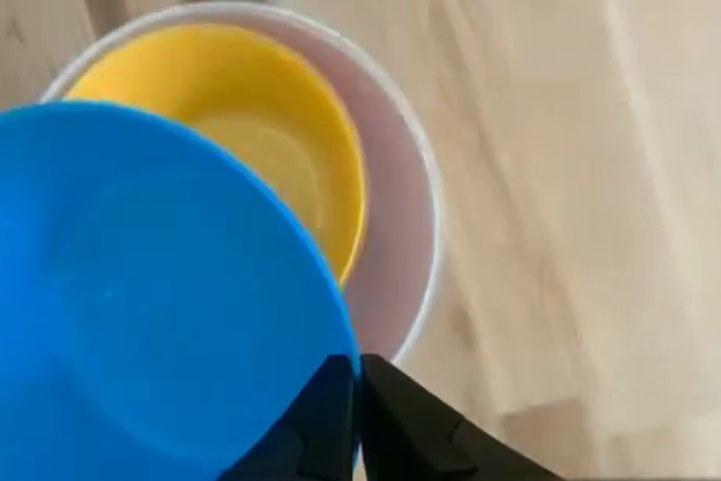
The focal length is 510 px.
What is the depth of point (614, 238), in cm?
22.5
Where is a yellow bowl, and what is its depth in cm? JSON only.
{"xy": [204, 73], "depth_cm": 18.9}
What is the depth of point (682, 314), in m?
0.22
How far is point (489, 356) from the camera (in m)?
0.23
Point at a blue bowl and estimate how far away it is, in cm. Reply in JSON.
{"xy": [114, 315], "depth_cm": 15.3}
